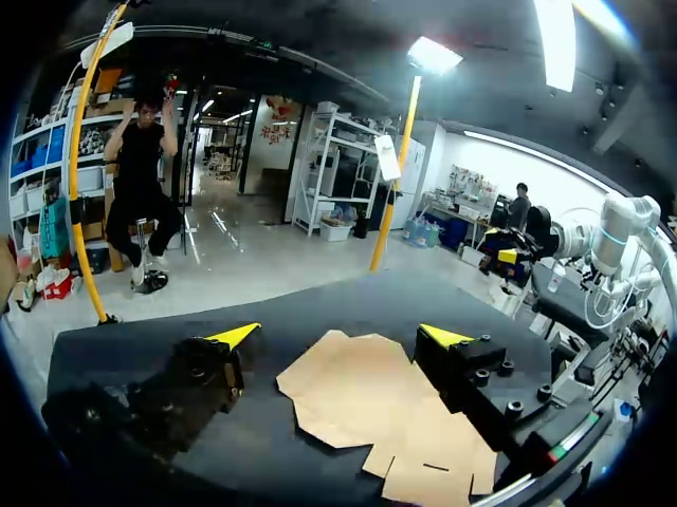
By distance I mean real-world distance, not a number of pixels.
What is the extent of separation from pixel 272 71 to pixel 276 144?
1.150 meters

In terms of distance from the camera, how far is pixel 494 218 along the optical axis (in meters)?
3.509

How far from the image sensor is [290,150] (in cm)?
309.5

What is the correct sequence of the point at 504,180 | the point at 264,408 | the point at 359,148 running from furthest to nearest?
the point at 504,180 → the point at 359,148 → the point at 264,408

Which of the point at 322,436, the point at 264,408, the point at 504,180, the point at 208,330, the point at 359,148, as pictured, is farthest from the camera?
the point at 504,180

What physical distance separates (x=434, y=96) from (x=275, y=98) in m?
3.030

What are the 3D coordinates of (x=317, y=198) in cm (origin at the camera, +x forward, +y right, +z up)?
(299.7, -30.5, 68.2)

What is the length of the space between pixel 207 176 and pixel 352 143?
2.713 meters

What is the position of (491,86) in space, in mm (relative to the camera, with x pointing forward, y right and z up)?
(2303, 2499, 2681)

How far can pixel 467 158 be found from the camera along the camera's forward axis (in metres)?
4.082

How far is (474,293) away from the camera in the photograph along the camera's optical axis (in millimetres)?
2472

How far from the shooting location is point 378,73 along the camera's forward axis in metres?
2.771

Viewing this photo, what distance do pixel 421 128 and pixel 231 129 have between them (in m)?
4.003

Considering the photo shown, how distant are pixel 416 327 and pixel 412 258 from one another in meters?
2.838

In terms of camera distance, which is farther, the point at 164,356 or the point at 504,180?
the point at 504,180

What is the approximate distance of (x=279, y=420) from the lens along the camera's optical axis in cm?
22.7

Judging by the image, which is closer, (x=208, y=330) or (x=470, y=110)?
(x=208, y=330)

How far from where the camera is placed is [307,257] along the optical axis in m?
2.513

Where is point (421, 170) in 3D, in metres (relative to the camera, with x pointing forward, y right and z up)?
(4.383, 1.747, 1.663)

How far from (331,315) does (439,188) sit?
4987 mm

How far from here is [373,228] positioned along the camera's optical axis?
4.080m

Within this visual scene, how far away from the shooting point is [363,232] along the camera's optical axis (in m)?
3.547
